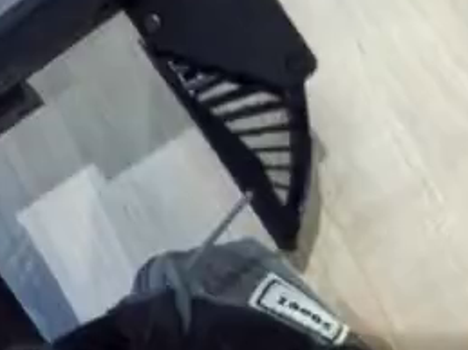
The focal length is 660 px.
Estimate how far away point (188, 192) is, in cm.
30.5
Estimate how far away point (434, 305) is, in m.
0.283
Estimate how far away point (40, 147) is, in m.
0.319
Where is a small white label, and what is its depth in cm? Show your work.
Position in the image: (279, 298)
Endpoints: (256, 287), (347, 332)
Span in pixels = √((347 − 256)² + (332 − 287)²) = 102 px
True span ≈ 3.5 cm
Distance from the camera = focal length × true span / span in pixels = 660 × 3.5 / 102 = 22.6 cm
